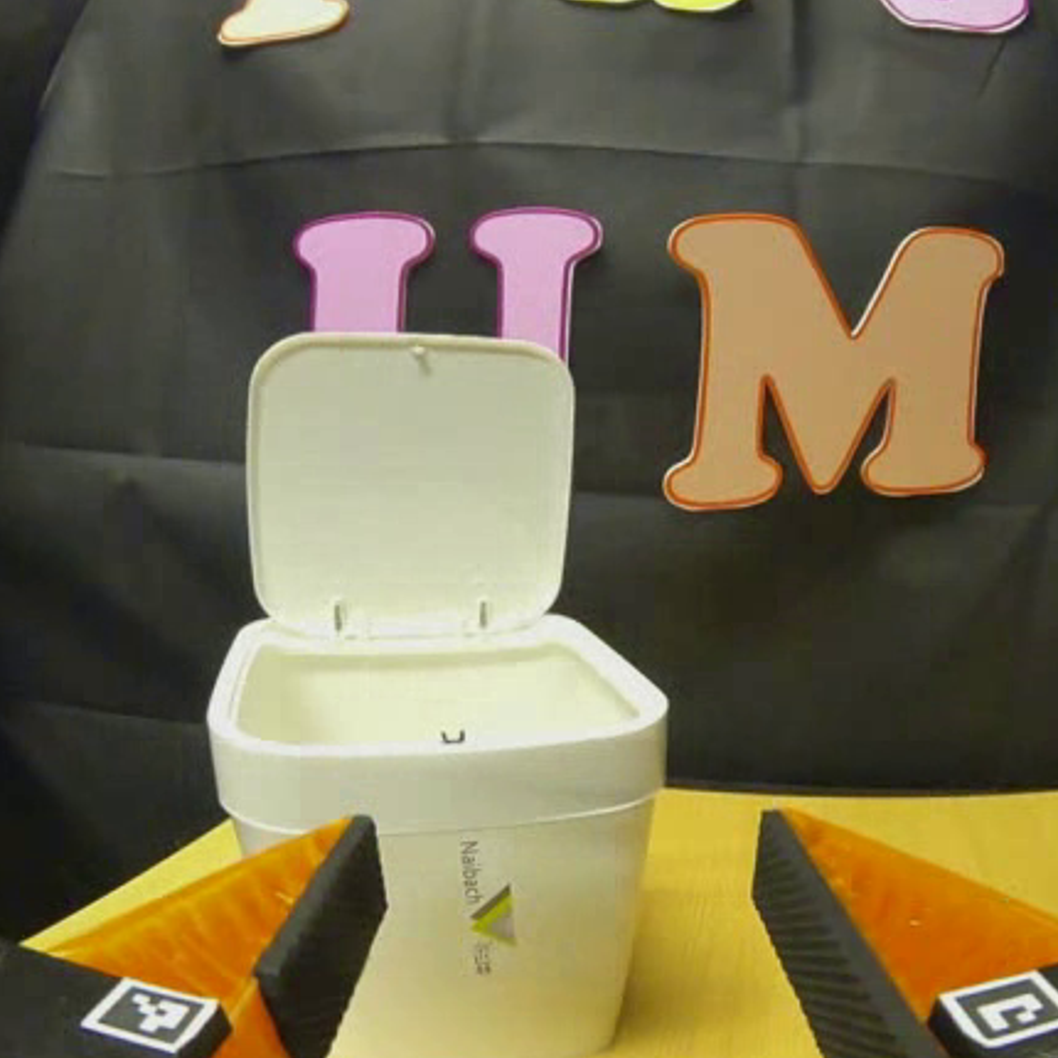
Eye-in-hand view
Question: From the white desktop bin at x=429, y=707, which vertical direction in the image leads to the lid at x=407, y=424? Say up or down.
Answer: up

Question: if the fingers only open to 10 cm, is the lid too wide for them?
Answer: Yes.

